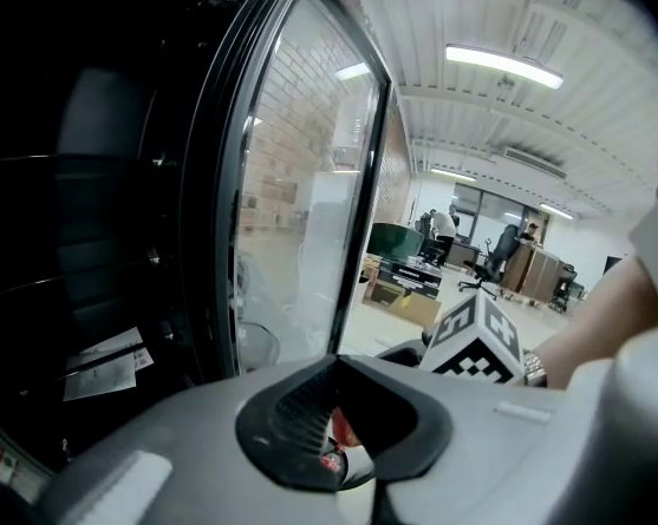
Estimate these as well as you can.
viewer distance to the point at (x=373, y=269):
135 centimetres
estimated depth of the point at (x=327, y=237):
40 centimetres
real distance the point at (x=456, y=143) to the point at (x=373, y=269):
395 centimetres
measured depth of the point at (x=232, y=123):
13 centimetres
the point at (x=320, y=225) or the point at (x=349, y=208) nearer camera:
the point at (x=320, y=225)
